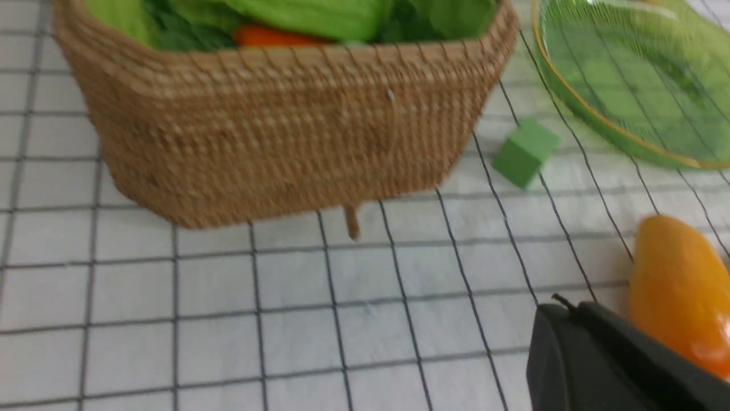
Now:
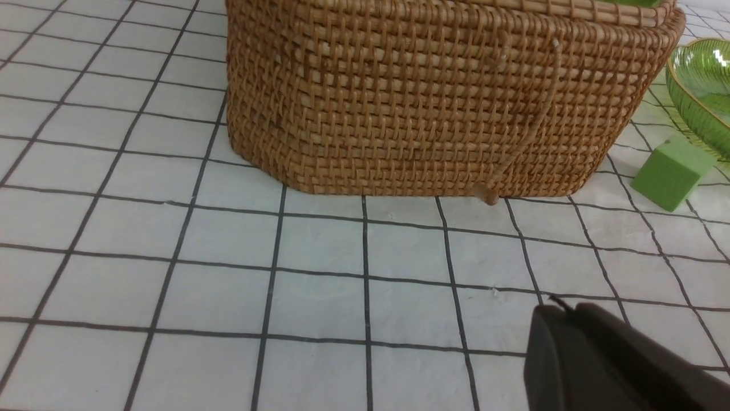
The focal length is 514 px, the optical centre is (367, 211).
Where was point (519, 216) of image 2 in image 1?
[391, 219]
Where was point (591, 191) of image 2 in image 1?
[456, 177]
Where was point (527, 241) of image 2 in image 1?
[397, 248]
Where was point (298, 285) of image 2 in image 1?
[198, 331]
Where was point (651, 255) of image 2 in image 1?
[501, 241]
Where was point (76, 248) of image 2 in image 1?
out of view
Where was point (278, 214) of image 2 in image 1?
[172, 259]
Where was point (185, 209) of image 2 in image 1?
[86, 268]
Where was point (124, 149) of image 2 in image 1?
[17, 209]
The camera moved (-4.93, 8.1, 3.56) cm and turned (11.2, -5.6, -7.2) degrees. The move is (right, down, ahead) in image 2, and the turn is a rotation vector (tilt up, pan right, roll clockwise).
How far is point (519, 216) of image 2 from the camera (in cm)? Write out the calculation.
In image 1: (391, 219)
Lens distortion: small
Corrected for the turn = (391, 219) rotated by (-11.2, 5.6, 7.2) degrees = (435, 328)
Disparity in y = 328 - 216 = 112 px
Pixels from centre = 328 - 211 = 117 px
Depth = (focal length · move down - pixels from centre · move ahead) / disparity = (514 · 8.1 - 117 · 3.56) / 112 = (4163.4 - 416.52) / 112 = 3746.88 / 112 = 33.5 cm
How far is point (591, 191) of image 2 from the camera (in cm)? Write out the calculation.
In image 1: (456, 177)
Lens distortion: small
Corrected for the turn = (456, 177) rotated by (-11.2, 5.6, 7.2) degrees = (507, 293)
Disparity in y = 293 - 191 = 102 px
Pixels from centre = 293 - 211 = 82 px
Depth = (focal length · move down - pixels from centre · move ahead) / disparity = (514 · 8.1 - 82 · 3.56) / 102 = (4163.4 - 291.92) / 102 = 3871.48 / 102 = 38.0 cm
